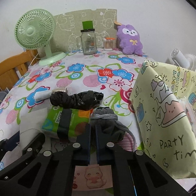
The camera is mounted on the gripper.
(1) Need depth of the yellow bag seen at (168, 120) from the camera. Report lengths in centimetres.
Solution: 6.8 cm from the camera.
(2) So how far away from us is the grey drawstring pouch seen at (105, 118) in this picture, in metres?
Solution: Maybe 0.124 m.
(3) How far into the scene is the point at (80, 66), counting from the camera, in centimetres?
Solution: Its depth is about 34.1 cm.
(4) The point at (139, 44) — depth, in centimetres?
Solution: It's 41.0 cm away.
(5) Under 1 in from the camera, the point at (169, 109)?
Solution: No
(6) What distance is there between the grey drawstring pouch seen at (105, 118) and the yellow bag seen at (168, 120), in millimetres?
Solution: They're about 81 mm apart.
